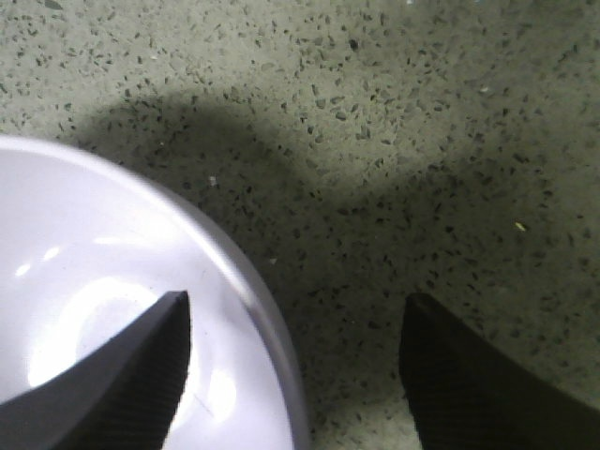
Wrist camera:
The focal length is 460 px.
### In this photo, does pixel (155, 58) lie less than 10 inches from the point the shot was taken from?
yes

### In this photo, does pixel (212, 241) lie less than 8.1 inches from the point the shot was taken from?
yes

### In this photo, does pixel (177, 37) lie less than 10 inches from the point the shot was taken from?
yes

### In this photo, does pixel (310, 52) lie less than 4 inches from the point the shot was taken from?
no

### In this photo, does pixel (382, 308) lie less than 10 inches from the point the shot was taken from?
yes

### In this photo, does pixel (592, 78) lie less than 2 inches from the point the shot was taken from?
no

